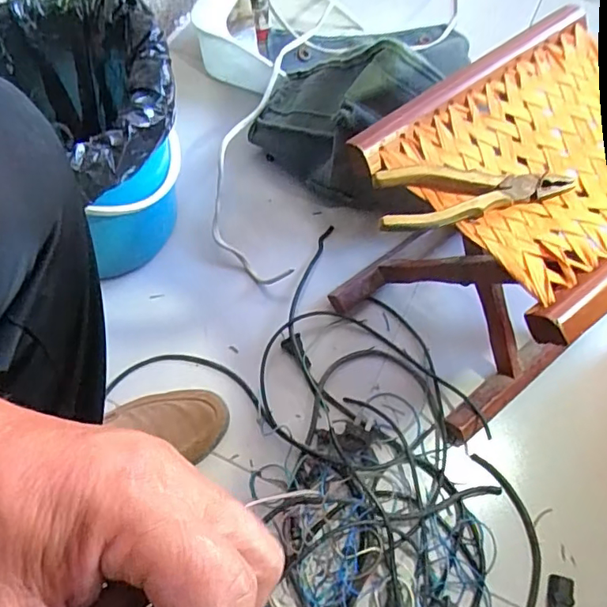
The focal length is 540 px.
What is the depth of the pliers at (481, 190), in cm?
45.2
